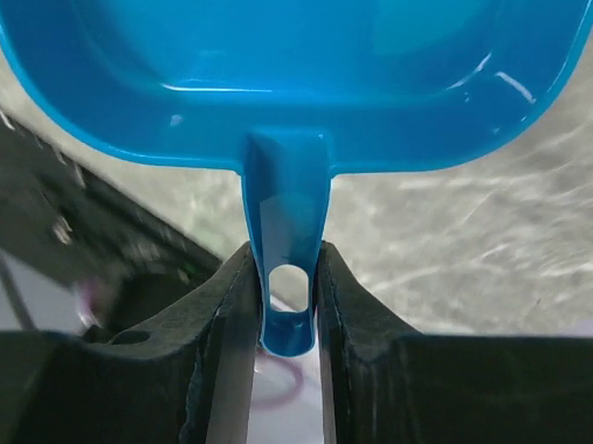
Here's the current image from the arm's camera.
**Question:** Along the viewing direction, how far away is the surface at [275, 14]? Tell me briefly.
**Answer:** About 10.6 cm from the camera.

**Question:** The surface at [563, 409] and the blue dustpan located at [297, 12]: distance? Tell me briefly.
**Answer:** I get 9.8 cm.

**Question:** Which is farther out, the surface at [25, 101] or the blue dustpan located at [297, 12]? Tell me briefly.
**Answer:** The more distant is the surface at [25, 101].

**Question:** Please estimate how far the surface at [478, 71] lies from the surface at [160, 112]. Tell me briefly.
**Answer:** Around 8.0 cm, point to point.

**Question:** In this picture, how far from the camera is the surface at [478, 71]? Tell me briefly.
**Answer:** Close to 11.1 cm.

**Question:** From where this photo was taken, how far away is the surface at [425, 209]? Tell me briefly.
**Answer:** The surface at [425, 209] sits about 29.3 cm away.

**Question:** camera to the surface at [563, 409] distance pls
Tell me briefly.
**Answer:** Somewhere near 3.1 cm.

